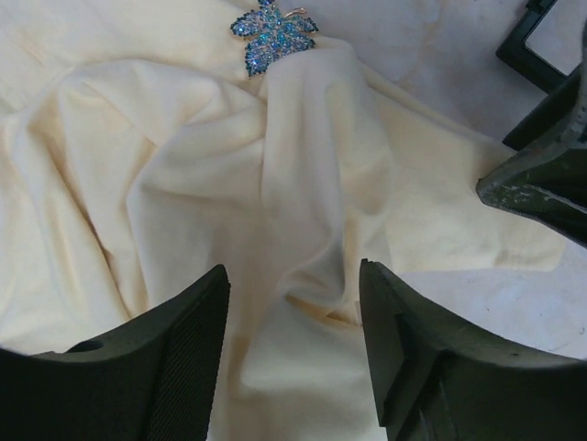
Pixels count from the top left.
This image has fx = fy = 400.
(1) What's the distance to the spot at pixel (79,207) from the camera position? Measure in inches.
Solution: 8.2 in.
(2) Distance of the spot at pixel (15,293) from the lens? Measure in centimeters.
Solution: 22.9 cm.
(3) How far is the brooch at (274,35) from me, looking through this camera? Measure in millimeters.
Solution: 182 mm.
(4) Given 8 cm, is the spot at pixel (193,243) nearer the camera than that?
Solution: Nope.
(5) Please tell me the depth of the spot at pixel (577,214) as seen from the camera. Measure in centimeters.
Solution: 14.4 cm.
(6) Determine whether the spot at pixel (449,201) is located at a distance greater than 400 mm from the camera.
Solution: Nope.
